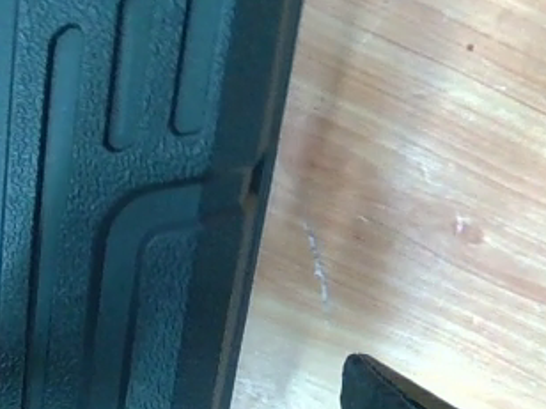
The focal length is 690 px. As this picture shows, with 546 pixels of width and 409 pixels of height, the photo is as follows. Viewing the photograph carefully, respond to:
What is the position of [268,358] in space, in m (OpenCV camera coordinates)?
(-0.001, 0.047, 0.209)

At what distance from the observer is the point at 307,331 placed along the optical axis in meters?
0.21

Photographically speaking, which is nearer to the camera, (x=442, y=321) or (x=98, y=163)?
(x=98, y=163)

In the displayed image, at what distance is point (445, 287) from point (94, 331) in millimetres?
111

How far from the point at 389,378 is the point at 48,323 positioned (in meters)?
0.07

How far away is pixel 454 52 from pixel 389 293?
0.07m

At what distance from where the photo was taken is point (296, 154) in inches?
7.78

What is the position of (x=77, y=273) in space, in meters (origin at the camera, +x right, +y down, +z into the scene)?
(-0.039, 0.014, 0.133)

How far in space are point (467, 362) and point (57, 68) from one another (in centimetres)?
14.7

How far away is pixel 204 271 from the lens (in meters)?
0.13

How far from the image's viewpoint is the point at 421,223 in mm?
202

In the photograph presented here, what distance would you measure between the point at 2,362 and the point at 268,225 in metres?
0.09

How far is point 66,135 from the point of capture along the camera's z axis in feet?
0.42

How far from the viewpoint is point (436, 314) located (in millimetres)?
207

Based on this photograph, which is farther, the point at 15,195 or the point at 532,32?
the point at 532,32

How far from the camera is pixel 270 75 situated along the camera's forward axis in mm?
130

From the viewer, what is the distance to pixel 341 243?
20.3 cm

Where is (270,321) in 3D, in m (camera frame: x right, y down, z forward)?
(-0.001, 0.035, 0.207)

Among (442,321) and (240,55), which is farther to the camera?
(442,321)

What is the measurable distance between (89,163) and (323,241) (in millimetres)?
90

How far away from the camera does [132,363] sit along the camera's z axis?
0.14m
